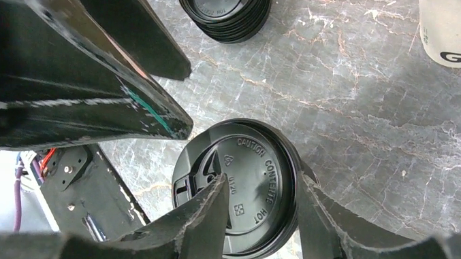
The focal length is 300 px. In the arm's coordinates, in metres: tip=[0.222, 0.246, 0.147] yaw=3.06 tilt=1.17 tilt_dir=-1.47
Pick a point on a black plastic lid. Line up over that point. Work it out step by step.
Black plastic lid: pixel (243, 149)
Where the gripper would land: (274, 184)
Gap right in the image: about -0.020 m
Gap up in the image: about 0.021 m
Image right, in the arm's axes = (cos(yaw), sin(yaw)) = (cos(3.06), sin(3.06)) = (-0.997, 0.082)
Image up, in the arm's axes = (-sin(yaw), cos(yaw)) = (-0.082, -0.997)
Move = gap right * image right + gap up * image up = -0.020 * (-0.997, 0.082) + 0.021 * (-0.082, -0.997) = (0.018, -0.023) m
New position = tip + move = (0.222, 0.246) + (0.018, -0.023) = (0.240, 0.223) m
Distance to move = sqrt(0.018^2 + (-0.023)^2) = 0.029 m
Lined up to begin with (within 0.02 m)? 0.029 >= 0.02, so no
